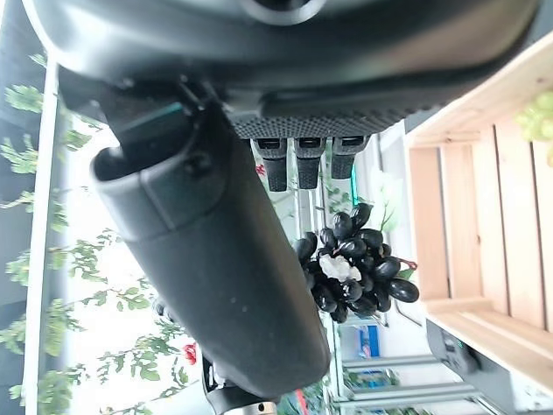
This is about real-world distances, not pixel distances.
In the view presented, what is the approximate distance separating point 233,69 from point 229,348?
0.073m

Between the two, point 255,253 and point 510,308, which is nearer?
point 255,253

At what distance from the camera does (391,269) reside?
0.883 ft

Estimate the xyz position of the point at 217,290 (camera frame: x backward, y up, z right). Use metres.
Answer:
(-0.068, -0.022, -0.015)

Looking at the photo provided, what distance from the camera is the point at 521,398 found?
0.422 metres

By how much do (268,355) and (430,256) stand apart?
0.523 meters

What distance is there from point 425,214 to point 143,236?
556 mm

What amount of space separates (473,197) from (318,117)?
55.8 cm

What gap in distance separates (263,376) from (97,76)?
9.4 centimetres

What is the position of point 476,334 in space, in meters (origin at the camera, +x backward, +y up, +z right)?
(-0.395, -0.193, 0.303)

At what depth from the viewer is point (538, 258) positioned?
384 mm

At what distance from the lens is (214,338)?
74 millimetres

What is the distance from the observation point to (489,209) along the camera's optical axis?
1.547 feet

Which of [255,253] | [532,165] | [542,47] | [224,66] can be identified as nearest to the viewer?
[224,66]

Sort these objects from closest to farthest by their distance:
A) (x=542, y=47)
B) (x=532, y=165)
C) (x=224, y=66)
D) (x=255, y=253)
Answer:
(x=224, y=66), (x=255, y=253), (x=542, y=47), (x=532, y=165)

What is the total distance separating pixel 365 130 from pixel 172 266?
0.069 meters

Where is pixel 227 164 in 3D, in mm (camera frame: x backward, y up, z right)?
(-63, 10, -12)

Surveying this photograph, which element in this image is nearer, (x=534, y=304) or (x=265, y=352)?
(x=265, y=352)

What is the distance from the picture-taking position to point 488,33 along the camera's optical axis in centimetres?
4.9

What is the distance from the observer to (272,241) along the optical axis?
0.074 metres

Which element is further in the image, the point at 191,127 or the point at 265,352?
the point at 265,352

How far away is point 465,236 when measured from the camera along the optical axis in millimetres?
499

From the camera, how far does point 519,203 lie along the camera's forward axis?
1.351ft
